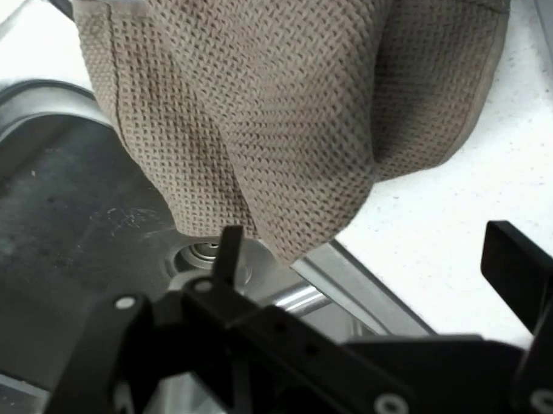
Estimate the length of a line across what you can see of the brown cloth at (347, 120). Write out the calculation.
Actual size ≈ 19.1 cm
Edges: (111, 120), (476, 120)
Size in pixels = 476 - 111 = 365 px
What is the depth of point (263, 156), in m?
0.21
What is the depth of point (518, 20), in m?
0.23
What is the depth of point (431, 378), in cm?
8.6
